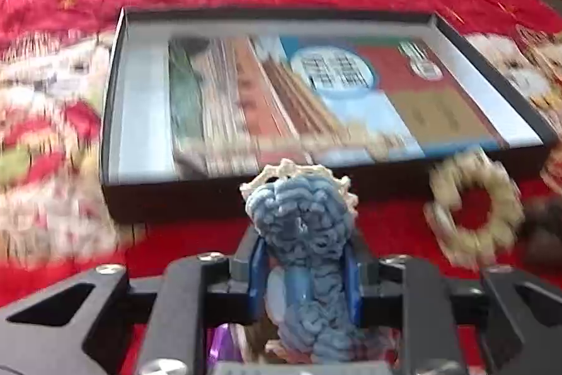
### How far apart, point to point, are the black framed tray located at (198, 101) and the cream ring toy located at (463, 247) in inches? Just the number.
8.7

